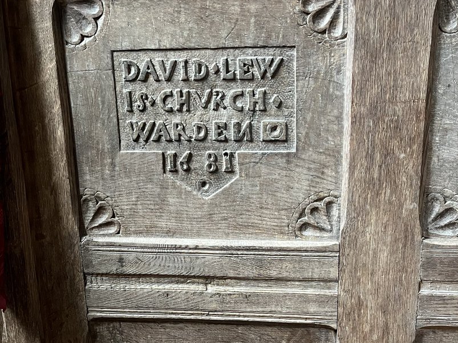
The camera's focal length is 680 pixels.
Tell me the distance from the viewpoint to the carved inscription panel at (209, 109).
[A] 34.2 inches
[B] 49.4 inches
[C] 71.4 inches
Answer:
[A]
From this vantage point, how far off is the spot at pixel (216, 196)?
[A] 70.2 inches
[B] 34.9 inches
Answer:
[B]
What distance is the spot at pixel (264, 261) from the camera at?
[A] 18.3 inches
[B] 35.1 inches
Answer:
[B]
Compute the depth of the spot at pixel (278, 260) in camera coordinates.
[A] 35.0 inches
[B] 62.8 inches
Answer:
[A]
